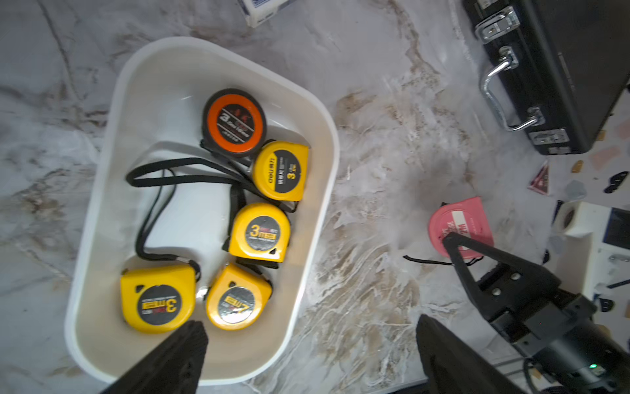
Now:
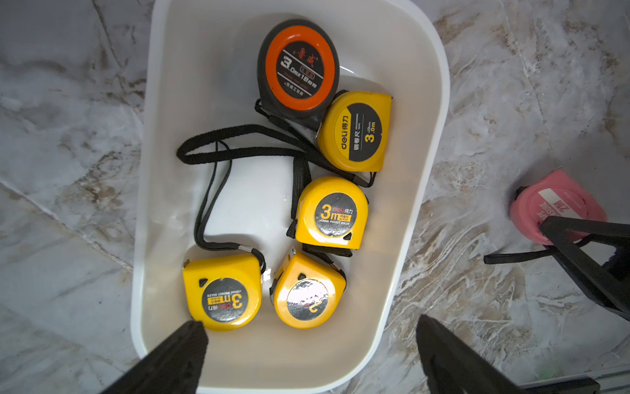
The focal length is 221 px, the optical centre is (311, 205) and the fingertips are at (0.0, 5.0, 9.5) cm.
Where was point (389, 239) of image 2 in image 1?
[302, 254]
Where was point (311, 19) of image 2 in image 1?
[245, 90]
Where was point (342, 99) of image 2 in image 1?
[269, 146]
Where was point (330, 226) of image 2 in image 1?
[258, 243]
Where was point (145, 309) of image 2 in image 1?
[81, 314]
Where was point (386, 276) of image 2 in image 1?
[297, 284]
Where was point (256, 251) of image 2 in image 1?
[193, 262]
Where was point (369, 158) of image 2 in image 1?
[291, 191]
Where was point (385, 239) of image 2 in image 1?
[300, 254]
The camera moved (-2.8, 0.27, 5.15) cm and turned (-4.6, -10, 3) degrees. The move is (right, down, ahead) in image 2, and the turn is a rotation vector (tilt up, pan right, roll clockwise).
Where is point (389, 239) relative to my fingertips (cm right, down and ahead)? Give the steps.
Same point in image 1: (302, 254)
Lens distortion: small
Without the rotation = (302, 254) rotated by (4.6, 10, -3) degrees = (343, 235)
Parallax in x = 343 - 389 = -46 px
Pixels from centre = 343 - 311 = 32 px
Depth = (focal length * move right - pixels from centre * move ahead) / parallax = (221 * (-2.8) - 32 * 5.15) / (-46) = (-618.8 - 164.8) / (-46) = -783.6 / (-46) = 17.0 cm
Right of the camera = (x - centre x) * depth / focal length = (389 - 311) * 17.0 / 221 = 6.0 cm
Down from the camera = (y - centre y) * depth / focal length = (239 - 205) * 17.0 / 221 = 2.6 cm
Offset = (right, down, depth) - fingertips = (6.0, 2.6, 17.0) - (0.0, 5.0, 9.5) = (6.0, -2.4, 7.5) cm
Would the fingertips close on that exact spot? no
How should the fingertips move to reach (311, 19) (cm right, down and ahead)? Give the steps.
Same point in image 1: (245, 90)
Lens distortion: small
Without the rotation = (245, 90) rotated by (4.6, 10, -3) degrees = (277, 74)
Parallax in y = 74 - 19 = 55 px
Pixels from centre = 74 - 205 = -131 px
Depth = (focal length * move down - pixels from centre * move ahead) / parallax = (221 * 0.27 - (-131) * 5.15) / 55 = (59.67 - (-674.65)) / 55 = 734.32 / 55 = 13.4 cm
Right of the camera ≈ 0.0 cm
Down from the camera ≈ -10.5 cm
Offset = (right, down, depth) - fingertips = (0.0, -10.5, 13.4) - (0.0, 5.0, 9.5) = (0.0, -15.5, 3.9) cm
Would the fingertips close on that exact spot? no
